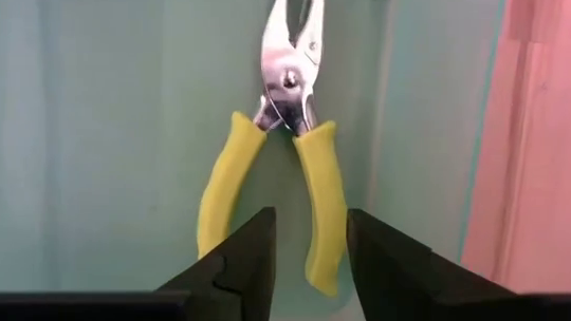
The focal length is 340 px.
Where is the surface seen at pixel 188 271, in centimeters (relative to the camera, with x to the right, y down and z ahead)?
(-1.9, 2.1, 6.5)

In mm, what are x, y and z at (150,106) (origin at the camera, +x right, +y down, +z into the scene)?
(-59, -24, 148)

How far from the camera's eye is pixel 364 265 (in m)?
0.090

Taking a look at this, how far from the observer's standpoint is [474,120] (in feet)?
0.519

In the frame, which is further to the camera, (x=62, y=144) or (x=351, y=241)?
(x=62, y=144)

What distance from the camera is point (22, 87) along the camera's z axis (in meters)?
0.144

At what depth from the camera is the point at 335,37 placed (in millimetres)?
150

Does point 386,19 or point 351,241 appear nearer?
point 351,241

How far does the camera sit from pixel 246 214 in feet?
0.508

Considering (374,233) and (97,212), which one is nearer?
(374,233)

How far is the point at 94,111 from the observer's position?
0.147 metres

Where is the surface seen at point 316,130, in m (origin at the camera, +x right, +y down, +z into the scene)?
(0.012, -0.012, 0.135)

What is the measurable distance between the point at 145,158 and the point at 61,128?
3.8 cm

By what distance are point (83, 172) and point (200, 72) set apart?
0.225 ft

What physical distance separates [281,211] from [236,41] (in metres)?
0.077

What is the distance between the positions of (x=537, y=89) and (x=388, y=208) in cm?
8.8

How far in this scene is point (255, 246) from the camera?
0.077m

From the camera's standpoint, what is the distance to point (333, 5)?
0.148 metres

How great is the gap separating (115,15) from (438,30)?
0.139 meters

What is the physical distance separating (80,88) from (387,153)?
0.454 ft

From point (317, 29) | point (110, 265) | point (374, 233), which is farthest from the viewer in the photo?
point (110, 265)

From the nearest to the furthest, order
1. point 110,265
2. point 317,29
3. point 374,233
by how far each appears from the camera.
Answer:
point 374,233
point 317,29
point 110,265

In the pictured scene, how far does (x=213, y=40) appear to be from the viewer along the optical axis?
14.5 centimetres
